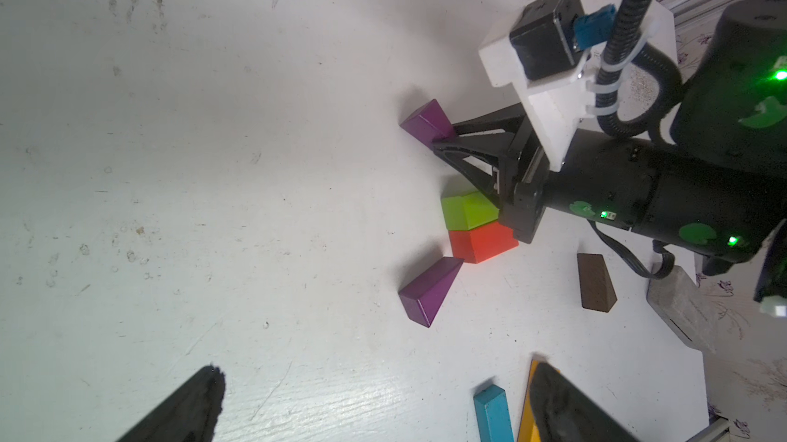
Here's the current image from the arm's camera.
Should the end effector go left or right so it's aligned with the green block located at 470,211? Return JSON.
Answer:
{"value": "right"}
Which way should I jog the tool to line it up with the red block located at 479,244, left or right? Return JSON.
Answer:
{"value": "right"}
Is the gripper going to be short of the red block located at 479,244 even after moving 10 cm in the direction it points? Return JSON.
Answer:
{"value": true}
How far should I advance the hand so its fingertips are level with the green block located at 470,211 (centimeters)? Return JSON.
Answer:
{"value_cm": 18.3}
